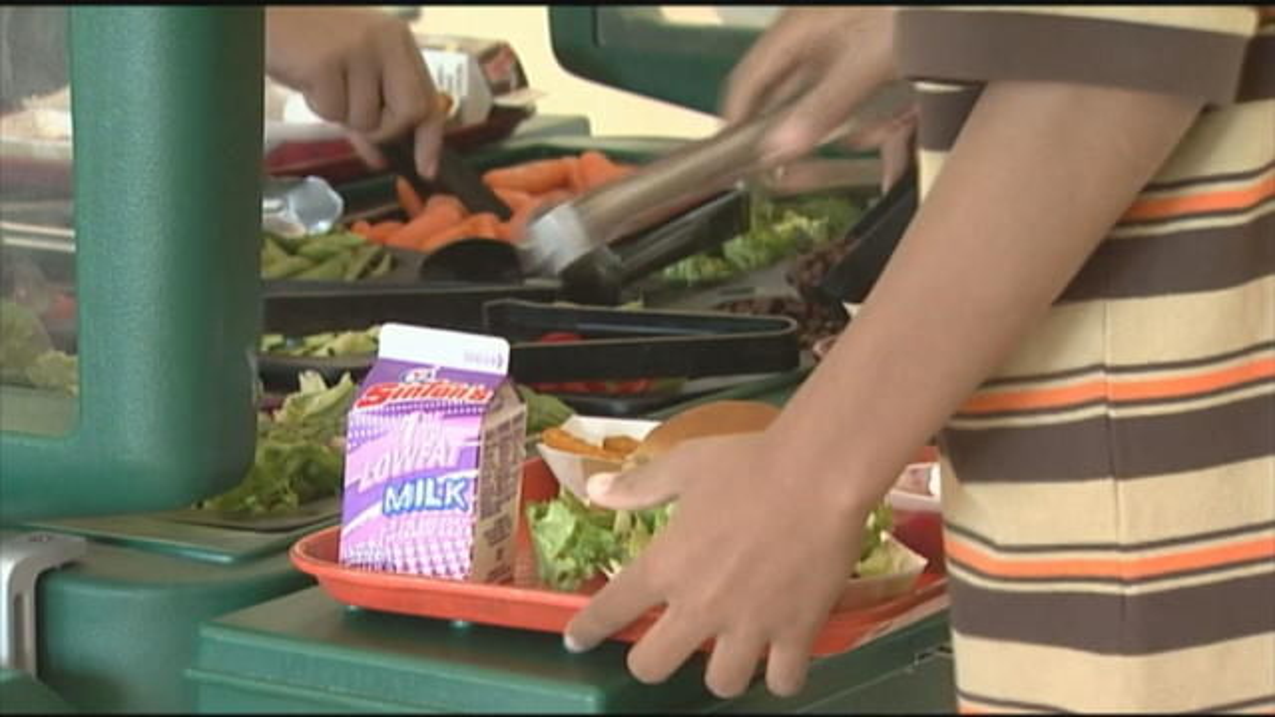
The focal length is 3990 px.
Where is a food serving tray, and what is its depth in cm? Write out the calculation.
Location: (558, 604)
Edges: (295, 562), (935, 610)
Apparent size = √((935 - 295)² + (610 - 562)²) = 642 px
Physical size ≈ 27.5 cm
Depth = focal length · physical size / apparent size = 3990 · 27.5 / 642 = 170.9 cm
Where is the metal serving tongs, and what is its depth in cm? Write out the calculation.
Location: (666, 186)
Edges: (518, 253), (905, 86)
Apparent size = √((905 - 518)² + (253 - 86)²) = 421 px
Physical size ≈ 23.7 cm
Depth = focal length · physical size / apparent size = 3990 · 23.7 / 421 = 224.6 cm
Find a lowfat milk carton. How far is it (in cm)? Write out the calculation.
Location: (435, 459)
Edges: (427, 574), (443, 331)
Apparent size = √((443 - 427)² + (574 - 331)²) = 244 px
Physical size ≈ 10.5 cm
Depth = focal length · physical size / apparent size = 3990 · 10.5 / 244 = 171.7 cm
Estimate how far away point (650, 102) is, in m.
3.20
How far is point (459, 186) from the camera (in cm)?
263.3
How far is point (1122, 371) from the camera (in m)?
1.60
